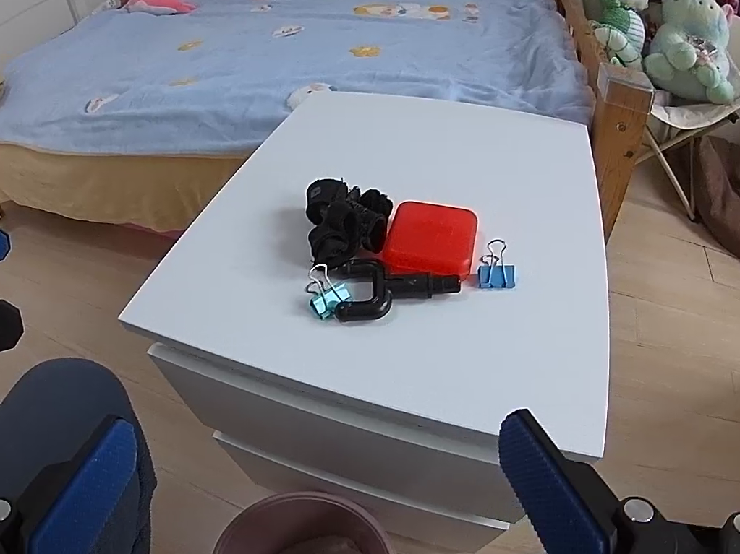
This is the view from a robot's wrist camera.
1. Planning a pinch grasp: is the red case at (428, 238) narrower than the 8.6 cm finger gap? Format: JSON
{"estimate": true}
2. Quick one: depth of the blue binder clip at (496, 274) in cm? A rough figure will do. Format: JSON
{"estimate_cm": 29}
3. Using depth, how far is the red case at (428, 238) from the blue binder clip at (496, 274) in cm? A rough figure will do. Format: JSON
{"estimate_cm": 5}
